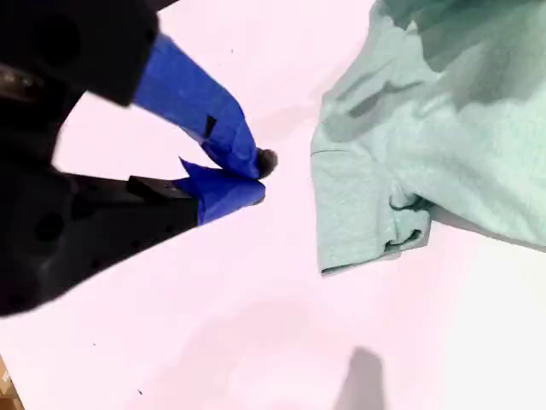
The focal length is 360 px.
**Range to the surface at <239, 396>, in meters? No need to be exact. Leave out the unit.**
0.20

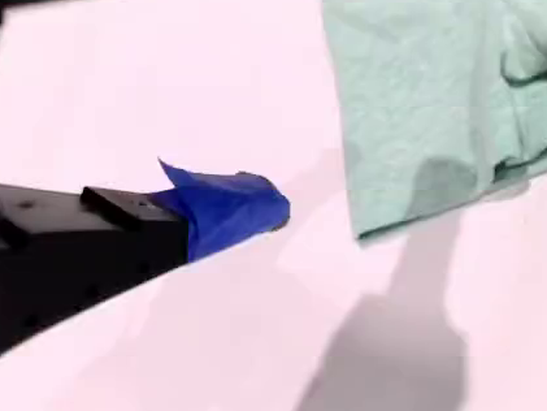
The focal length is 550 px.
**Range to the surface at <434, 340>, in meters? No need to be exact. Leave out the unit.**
0.13

